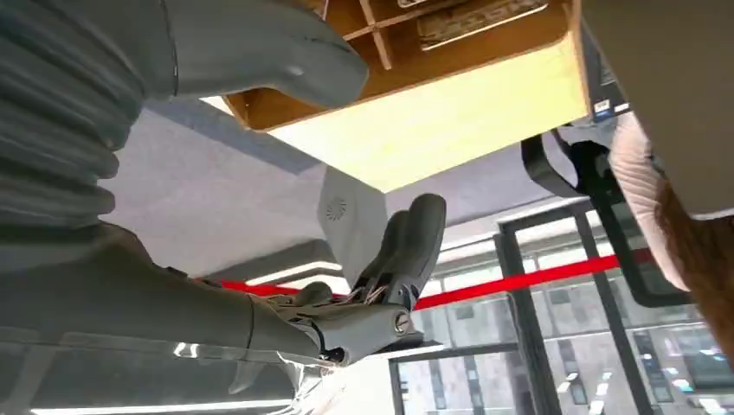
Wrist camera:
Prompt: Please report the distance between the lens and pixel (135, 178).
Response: approx. 184.0 cm

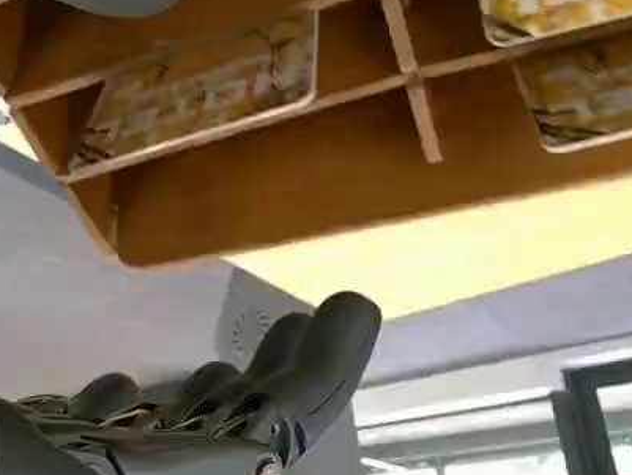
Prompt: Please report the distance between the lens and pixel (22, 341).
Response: approx. 242.7 cm

